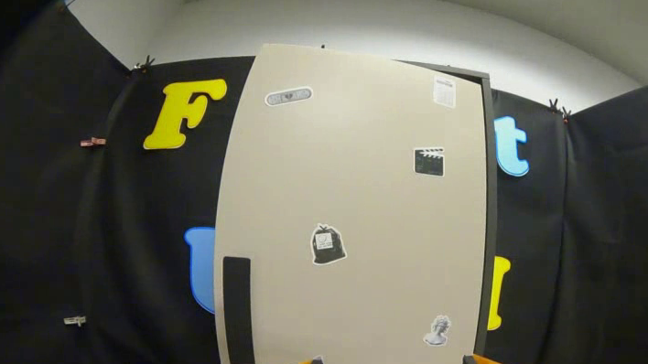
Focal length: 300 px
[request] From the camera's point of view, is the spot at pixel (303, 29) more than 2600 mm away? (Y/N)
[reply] N
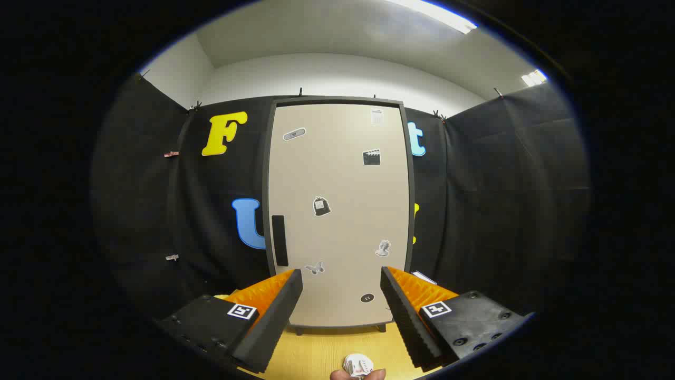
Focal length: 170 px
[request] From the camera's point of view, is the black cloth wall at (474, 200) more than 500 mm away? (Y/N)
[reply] Y
